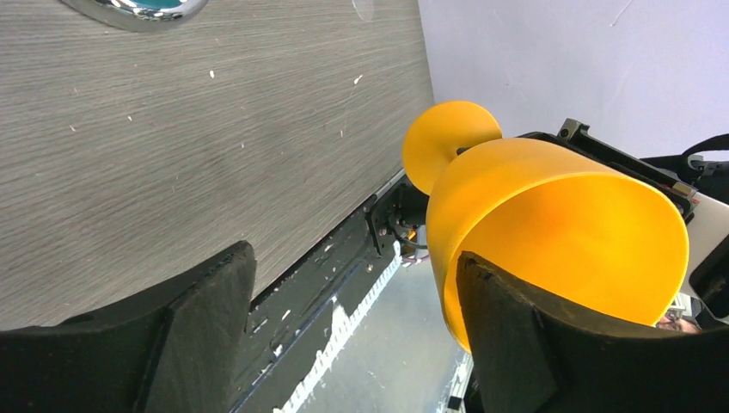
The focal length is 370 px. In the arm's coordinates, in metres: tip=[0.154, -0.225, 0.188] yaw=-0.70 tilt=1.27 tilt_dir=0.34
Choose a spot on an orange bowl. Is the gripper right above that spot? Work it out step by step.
Orange bowl: pixel (550, 216)
Where the gripper would land: (124, 249)
Gap right in the image ≈ 0.055 m
Gap up in the image ≈ 0.015 m
Image right, in the arm's axes = (cos(yaw), sin(yaw)) = (cos(-0.70), sin(-0.70)) = (0.765, -0.644)
Image up, in the arm's axes = (-sin(yaw), cos(yaw)) = (0.644, 0.765)
Move = gap right * image right + gap up * image up = 0.055 * (0.765, -0.644) + 0.015 * (0.644, 0.765) = (0.052, -0.024) m
Goal = tip + move = (0.154, -0.225) + (0.052, -0.024) = (0.206, -0.249) m
Length of the move = sqrt(0.052^2 + (-0.024)^2) = 0.057 m
Lined up (within 0.02 m)? 0.057 >= 0.02, so no
